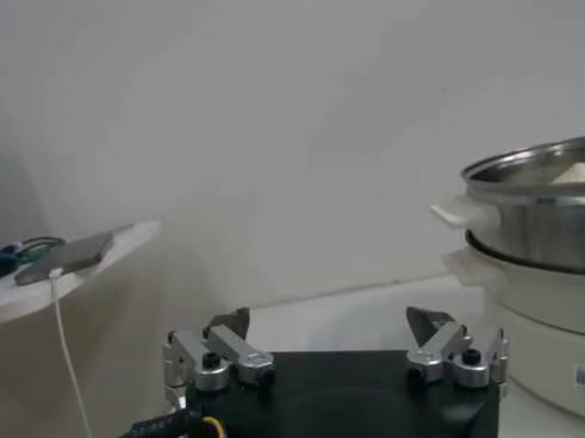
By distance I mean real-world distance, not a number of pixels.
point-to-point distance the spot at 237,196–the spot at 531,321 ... 50.7 cm
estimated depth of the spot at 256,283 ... 75.3 cm
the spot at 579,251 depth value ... 29.2 cm
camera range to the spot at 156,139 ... 70.7 cm
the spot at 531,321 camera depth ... 34.5 cm
